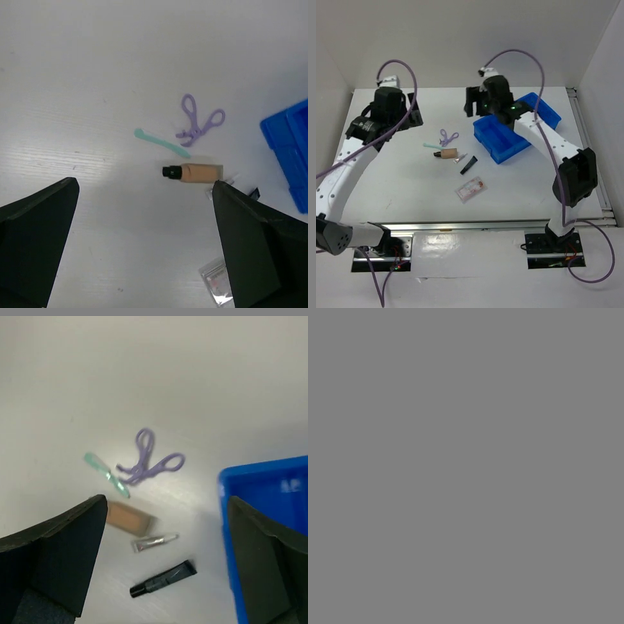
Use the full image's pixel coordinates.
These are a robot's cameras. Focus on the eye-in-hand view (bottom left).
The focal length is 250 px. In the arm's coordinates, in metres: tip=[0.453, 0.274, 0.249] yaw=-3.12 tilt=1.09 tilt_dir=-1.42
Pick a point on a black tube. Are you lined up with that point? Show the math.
Black tube: pixel (162, 578)
Where the gripper would land if lowered vertically: (210, 512)
Offset right in the image ≈ -0.065 m
Offset up in the image ≈ -0.091 m
Image right, in the arm's axes = (cos(yaw), sin(yaw)) = (cos(-3.12), sin(-3.12)) = (-1.000, -0.022)
Image up, in the arm's axes = (-sin(yaw), cos(yaw)) = (0.022, -1.000)
Move = offset right × image right + offset up × image up = -0.065 × (-1.000, -0.022) + (-0.091) × (0.022, -1.000) = (0.063, 0.092) m
Target = tip + move = (0.453, 0.274) + (0.063, 0.092) = (0.516, 0.366) m
Length of the move = √(0.063² + 0.092²) = 0.112 m
Lined up (within 0.02 m)? 0.112 ≥ 0.02, so no
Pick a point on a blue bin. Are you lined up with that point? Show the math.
Blue bin: pixel (305, 508)
Where the gripper would land if lowered vertically: (210, 512)
Offset right in the image ≈ 0.126 m
Offset up in the image ≈ 0.005 m
Image right, in the arm's axes = (cos(yaw), sin(yaw)) = (cos(-3.12), sin(-3.12)) = (-1.000, -0.022)
Image up, in the arm's axes = (-sin(yaw), cos(yaw)) = (0.022, -1.000)
Move = offset right × image right + offset up × image up = 0.126 × (-1.000, -0.022) + 0.005 × (0.022, -1.000) = (-0.126, -0.008) m
Target = tip + move = (0.453, 0.274) + (-0.126, -0.008) = (0.327, 0.266) m
Length of the move = √((-0.126)² + (-0.008)²) = 0.126 m
Lined up (within 0.02 m)? 0.126 ≥ 0.02, so no
